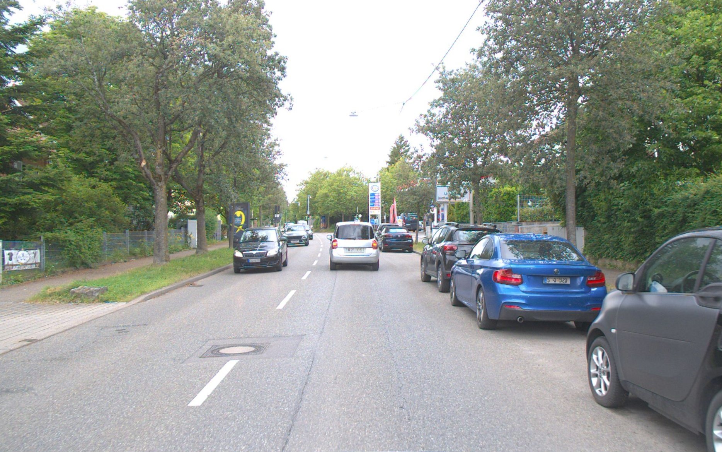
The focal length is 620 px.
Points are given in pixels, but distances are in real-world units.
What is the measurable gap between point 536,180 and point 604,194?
696cm

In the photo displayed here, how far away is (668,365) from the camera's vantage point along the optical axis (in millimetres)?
4469

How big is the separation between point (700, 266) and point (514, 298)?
171 inches

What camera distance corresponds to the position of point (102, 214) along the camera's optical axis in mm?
26914

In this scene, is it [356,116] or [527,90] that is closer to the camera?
[527,90]

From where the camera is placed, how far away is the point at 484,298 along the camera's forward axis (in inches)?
374

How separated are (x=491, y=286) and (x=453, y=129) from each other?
13.5 m

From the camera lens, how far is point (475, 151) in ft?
71.4

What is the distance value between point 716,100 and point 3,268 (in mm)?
19023

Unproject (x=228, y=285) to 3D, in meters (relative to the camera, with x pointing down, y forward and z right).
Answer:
(1.53, 16.91, -3.59)

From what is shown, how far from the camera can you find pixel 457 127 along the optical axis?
73.9 ft

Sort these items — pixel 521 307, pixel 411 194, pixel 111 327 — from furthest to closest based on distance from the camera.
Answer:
pixel 411 194 > pixel 111 327 > pixel 521 307

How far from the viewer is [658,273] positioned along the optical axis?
16.3 ft

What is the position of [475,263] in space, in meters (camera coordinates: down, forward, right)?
(0.59, 10.29, 1.90)

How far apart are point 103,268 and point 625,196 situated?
1763 cm

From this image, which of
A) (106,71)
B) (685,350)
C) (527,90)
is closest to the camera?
(685,350)

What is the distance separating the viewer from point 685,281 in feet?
14.5

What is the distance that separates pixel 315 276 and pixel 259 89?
757 cm

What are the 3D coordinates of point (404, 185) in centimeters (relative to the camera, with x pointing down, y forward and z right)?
(-262, 4205, 293)

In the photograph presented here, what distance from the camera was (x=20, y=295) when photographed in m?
15.0

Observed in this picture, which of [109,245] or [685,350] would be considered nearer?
[685,350]

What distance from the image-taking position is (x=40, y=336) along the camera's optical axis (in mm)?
9555

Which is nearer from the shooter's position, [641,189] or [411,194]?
[641,189]
